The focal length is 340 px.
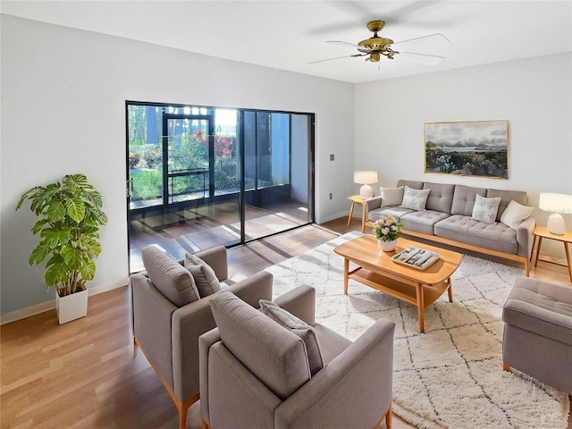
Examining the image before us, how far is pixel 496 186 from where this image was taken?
16.9 feet

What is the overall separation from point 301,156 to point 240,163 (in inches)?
60.0

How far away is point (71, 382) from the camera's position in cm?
235

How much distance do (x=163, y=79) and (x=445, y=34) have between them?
320 cm

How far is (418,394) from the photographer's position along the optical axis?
7.27ft

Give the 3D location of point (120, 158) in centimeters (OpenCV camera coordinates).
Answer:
(-186, -63, 377)

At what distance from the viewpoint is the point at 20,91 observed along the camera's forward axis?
304 cm

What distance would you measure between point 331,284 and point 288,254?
1167 millimetres

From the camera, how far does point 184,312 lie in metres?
1.94

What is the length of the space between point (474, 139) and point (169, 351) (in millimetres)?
5325

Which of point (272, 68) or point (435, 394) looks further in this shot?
point (272, 68)

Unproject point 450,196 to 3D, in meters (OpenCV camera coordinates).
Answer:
(2.65, -0.30, 5.42)

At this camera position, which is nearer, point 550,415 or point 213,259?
point 550,415

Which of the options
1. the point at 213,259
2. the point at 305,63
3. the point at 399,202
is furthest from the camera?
the point at 399,202

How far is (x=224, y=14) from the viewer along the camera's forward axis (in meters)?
2.95

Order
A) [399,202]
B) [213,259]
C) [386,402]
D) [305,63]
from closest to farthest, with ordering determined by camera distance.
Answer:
[386,402] → [213,259] → [305,63] → [399,202]

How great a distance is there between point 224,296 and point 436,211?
4.70 m

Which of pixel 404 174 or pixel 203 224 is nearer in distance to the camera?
pixel 203 224

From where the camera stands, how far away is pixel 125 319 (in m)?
3.18

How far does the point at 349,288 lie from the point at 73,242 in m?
2.80

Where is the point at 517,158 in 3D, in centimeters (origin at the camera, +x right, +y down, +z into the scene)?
(339, -82, 490)

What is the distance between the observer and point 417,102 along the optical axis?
19.4ft

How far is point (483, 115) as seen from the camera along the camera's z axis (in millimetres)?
5168
